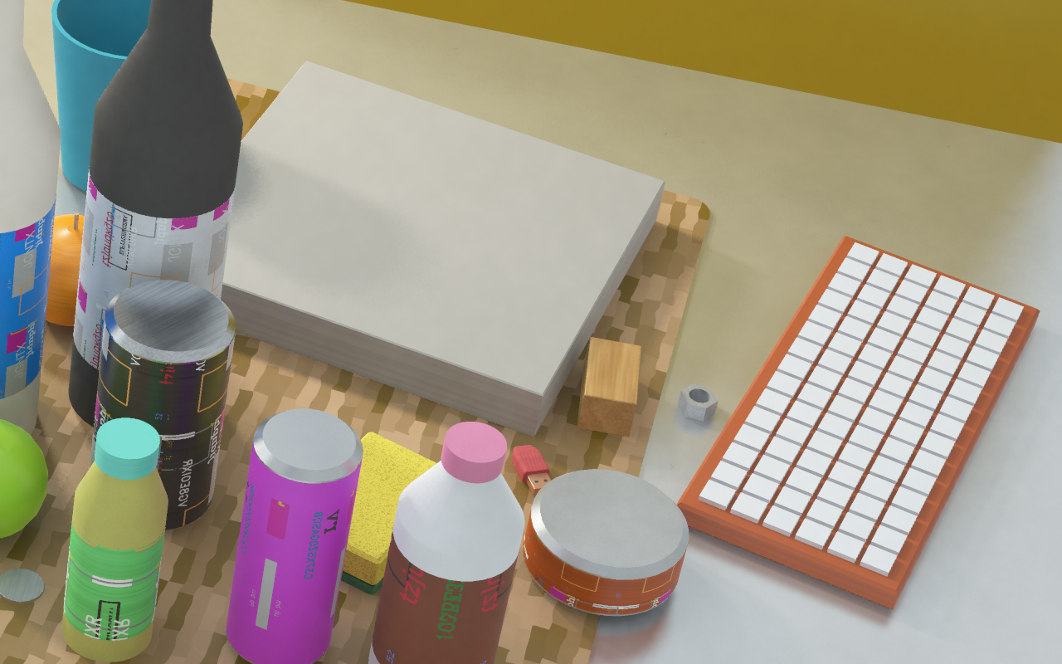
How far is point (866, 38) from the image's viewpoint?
2077 millimetres

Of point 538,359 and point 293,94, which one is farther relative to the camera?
point 293,94

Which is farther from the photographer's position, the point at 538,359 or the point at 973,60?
the point at 973,60

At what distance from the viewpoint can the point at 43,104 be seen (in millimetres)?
1471

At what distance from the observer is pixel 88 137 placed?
5.707ft

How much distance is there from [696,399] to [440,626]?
1.056 feet

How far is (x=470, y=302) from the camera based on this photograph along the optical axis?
1.696 m

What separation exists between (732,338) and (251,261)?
0.293 metres

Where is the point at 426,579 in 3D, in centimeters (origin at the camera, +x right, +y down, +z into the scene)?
(-5.1, 11.9, 142.7)

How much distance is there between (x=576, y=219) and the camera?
1778 millimetres

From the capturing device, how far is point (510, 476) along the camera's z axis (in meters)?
1.630

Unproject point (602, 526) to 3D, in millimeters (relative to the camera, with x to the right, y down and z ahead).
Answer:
(38, 102, 1557)

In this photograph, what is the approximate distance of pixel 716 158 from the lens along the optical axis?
6.285 feet

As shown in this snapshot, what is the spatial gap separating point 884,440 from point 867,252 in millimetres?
178

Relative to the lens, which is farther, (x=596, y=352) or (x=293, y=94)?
(x=293, y=94)

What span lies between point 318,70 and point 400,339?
268 millimetres

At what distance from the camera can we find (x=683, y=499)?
162.2 centimetres
